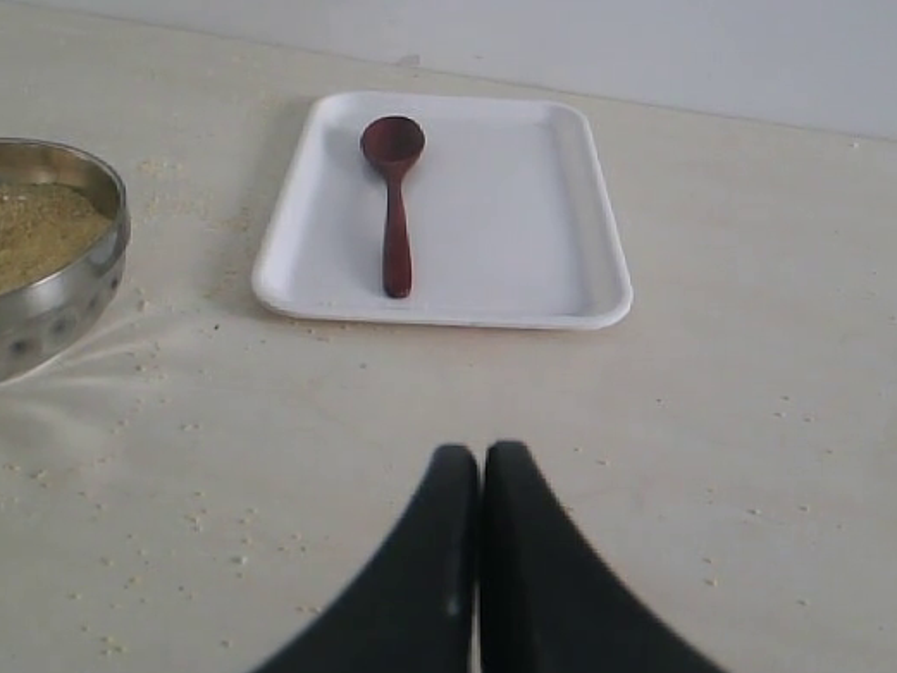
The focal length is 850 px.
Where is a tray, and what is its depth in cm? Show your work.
Position in the image: (515, 245)
Edges: (278, 201), (613, 218)
Span in the image = sqrt((613 - 278)^2 + (218 - 201)^2) = 335 px
Physical span ≈ 19.3 cm
Distance = focal length * physical span / span in the image = 850 * 19.3 / 335 = 49.0 cm
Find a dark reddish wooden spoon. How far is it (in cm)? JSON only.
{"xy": [393, 142], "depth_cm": 55.0}
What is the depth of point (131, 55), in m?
0.661
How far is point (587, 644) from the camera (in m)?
0.070
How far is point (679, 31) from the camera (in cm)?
61.6
